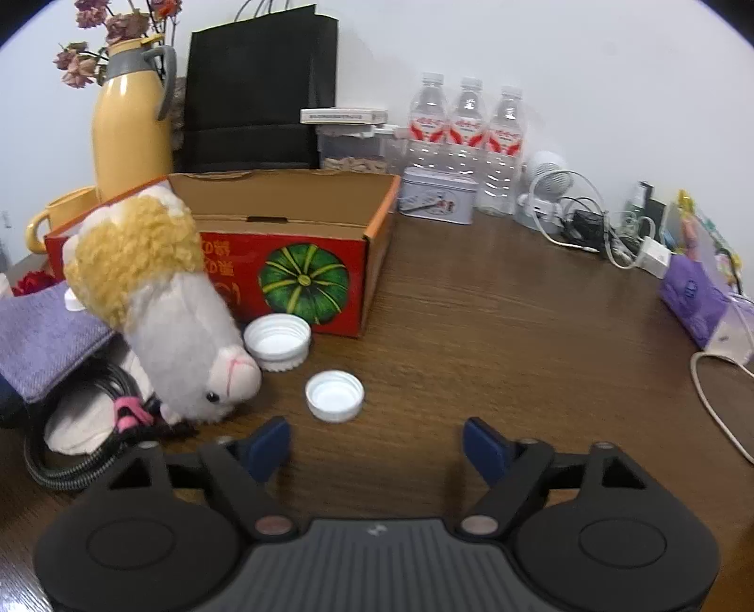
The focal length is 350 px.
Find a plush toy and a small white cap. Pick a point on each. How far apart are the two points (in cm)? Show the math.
Plush toy: pixel (165, 301), depth: about 12.3 cm
Small white cap: pixel (334, 395), depth: about 18.1 cm
Difference in the image plane: about 7.8 cm
Depth difference = 18.1 - 12.3 = 5.8 cm
Distance = sqrt(difference in the image plane^2 + depth difference^2) = sqrt(7.8^2 + 5.8^2) = 9.7 cm
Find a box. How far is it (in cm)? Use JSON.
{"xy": [292, 263], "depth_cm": 20.5}
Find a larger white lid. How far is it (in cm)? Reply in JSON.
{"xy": [278, 341], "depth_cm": 20.4}
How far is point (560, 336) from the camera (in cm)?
26.2
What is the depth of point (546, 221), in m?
0.514
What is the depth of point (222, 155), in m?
0.490
